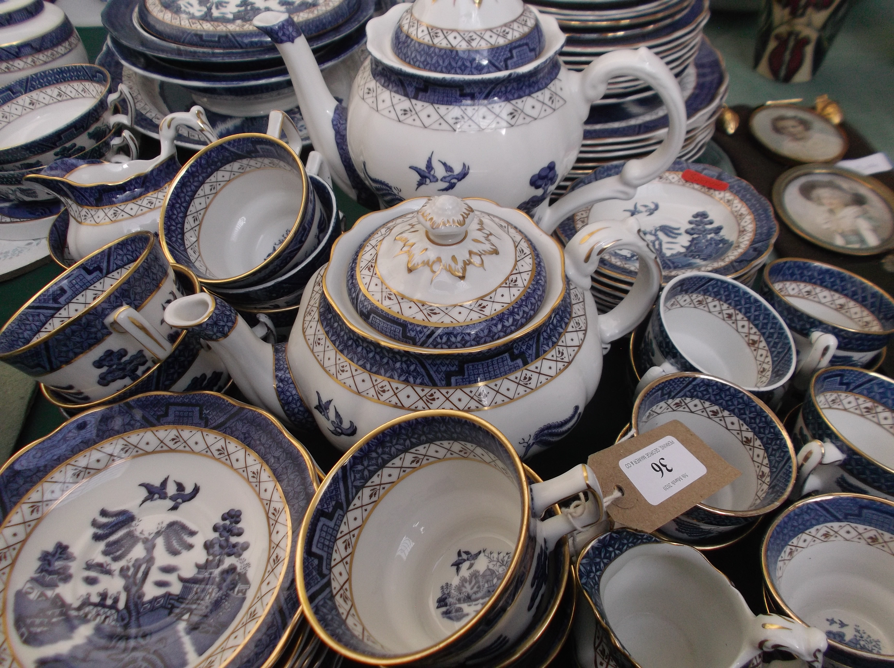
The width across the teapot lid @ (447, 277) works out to 0.09 metres.
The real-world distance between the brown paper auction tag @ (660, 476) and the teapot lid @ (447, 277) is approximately 0.13 metres.
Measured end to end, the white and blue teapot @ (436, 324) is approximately 0.22 metres.
